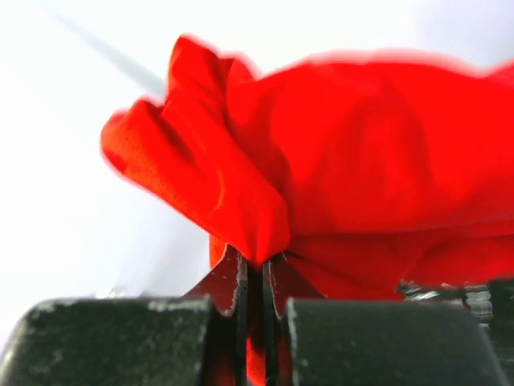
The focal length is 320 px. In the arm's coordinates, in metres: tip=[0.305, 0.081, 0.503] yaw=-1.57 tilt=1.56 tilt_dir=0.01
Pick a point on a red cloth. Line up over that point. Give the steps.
Red cloth: at (365, 165)
Where the gripper would land: (256, 237)
Offset right in the picture: about 0.051 m
Offset up in the picture: about 0.028 m
Picture right, in the arm's axes = (cos(yaw), sin(yaw)) = (cos(-1.57), sin(-1.57)) = (0.001, -1.000)
Picture up, in the arm's axes = (-sin(yaw), cos(yaw)) = (1.000, 0.001)
Move = offset right * picture right + offset up * picture up = 0.051 * (0.001, -1.000) + 0.028 * (1.000, 0.001) = (0.028, -0.051) m
New position = tip + move = (0.305, 0.081) + (0.028, -0.051) = (0.333, 0.030) m
Length of the move = sqrt(0.028^2 + (-0.051)^2) = 0.058 m
Lined up before the move (within 0.02 m)? 0.058 >= 0.02, so no
